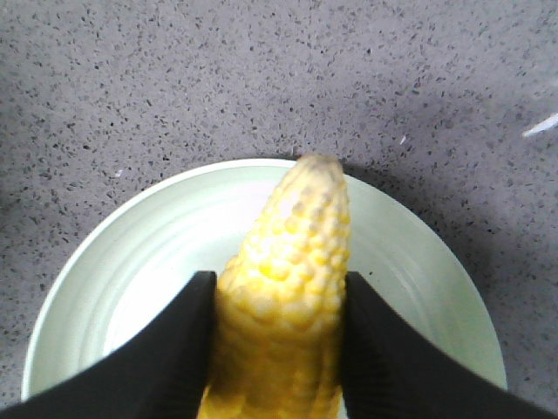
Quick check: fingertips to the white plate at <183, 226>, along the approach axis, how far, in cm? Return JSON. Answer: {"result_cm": 8.7}
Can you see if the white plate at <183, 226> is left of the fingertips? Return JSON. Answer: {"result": true}
